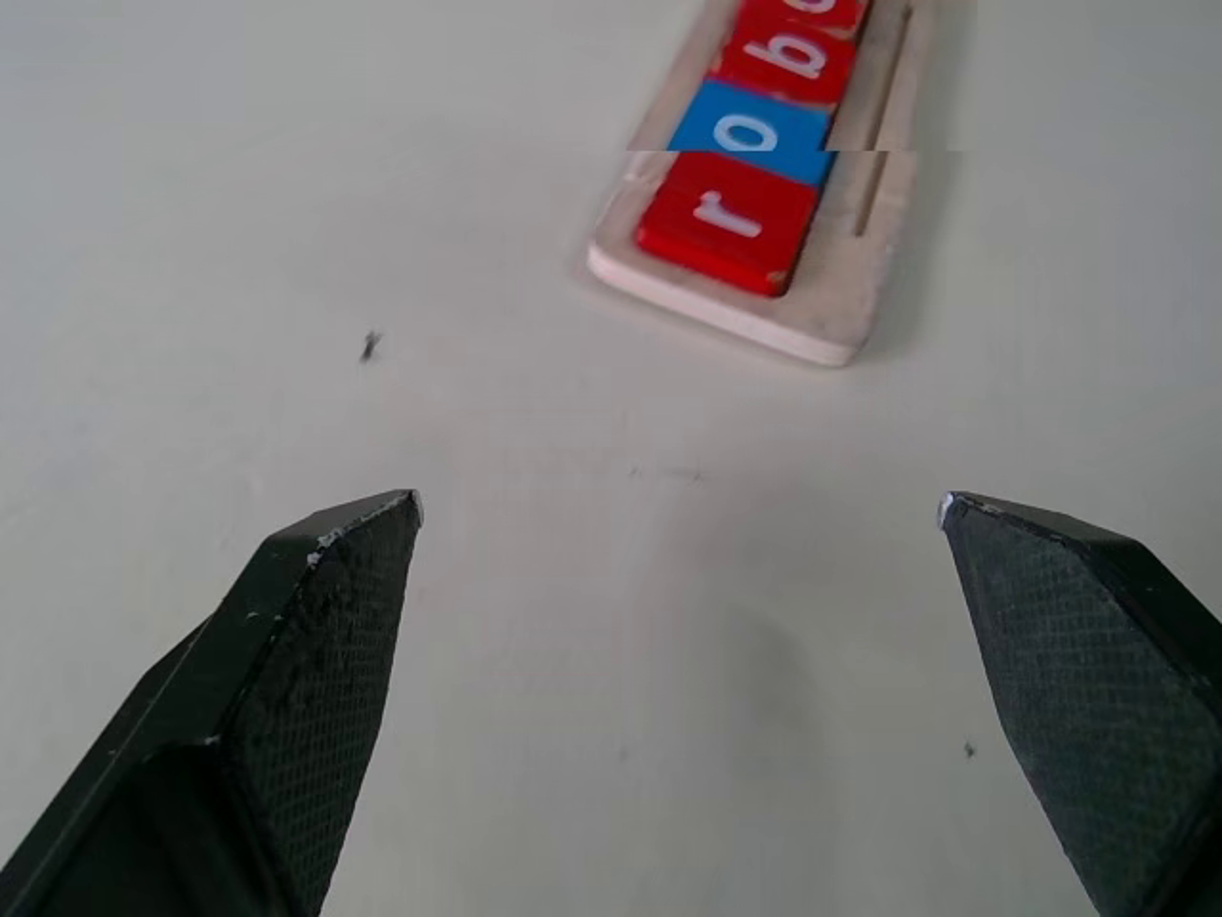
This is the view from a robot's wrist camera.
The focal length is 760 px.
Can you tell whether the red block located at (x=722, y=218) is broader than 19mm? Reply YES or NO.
YES

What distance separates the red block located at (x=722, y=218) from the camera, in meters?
Maybe 0.156m.

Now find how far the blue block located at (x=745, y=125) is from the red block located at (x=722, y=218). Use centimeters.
It comes to 3.3cm.

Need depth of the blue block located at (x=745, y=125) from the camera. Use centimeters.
The depth is 17.3cm.

